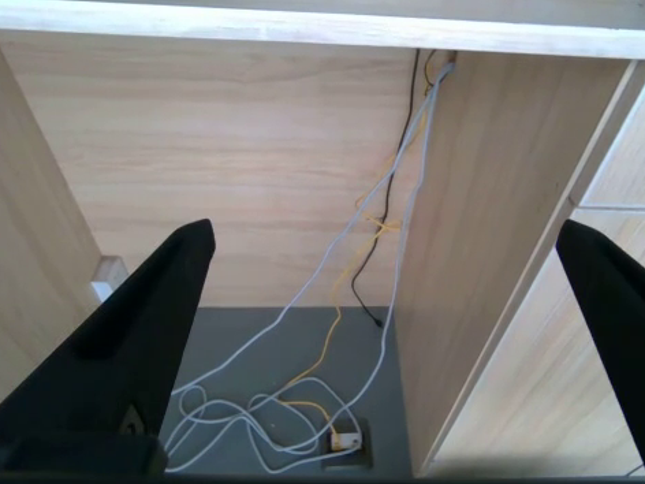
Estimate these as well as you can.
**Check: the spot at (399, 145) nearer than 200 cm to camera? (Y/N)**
Y

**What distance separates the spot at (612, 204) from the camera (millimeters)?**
365 mm

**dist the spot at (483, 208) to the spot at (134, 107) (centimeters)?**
64.0 cm

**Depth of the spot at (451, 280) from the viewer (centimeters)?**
70.7 cm

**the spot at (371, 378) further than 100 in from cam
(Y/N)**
N

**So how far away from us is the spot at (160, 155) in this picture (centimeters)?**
92.9 cm

